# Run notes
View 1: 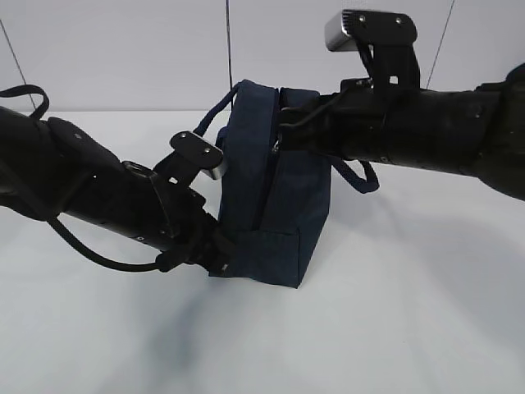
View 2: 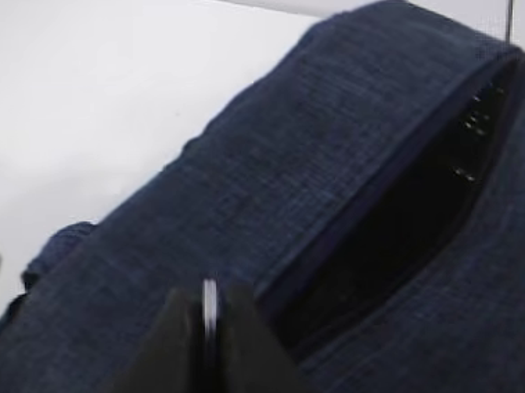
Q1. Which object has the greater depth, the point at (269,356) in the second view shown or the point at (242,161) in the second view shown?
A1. The point at (242,161) in the second view shown.

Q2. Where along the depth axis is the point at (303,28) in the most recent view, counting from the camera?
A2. 57 centimetres.

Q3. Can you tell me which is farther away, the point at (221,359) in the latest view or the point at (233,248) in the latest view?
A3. The point at (233,248) in the latest view.

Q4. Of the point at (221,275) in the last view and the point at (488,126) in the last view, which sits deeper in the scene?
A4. The point at (488,126) in the last view.

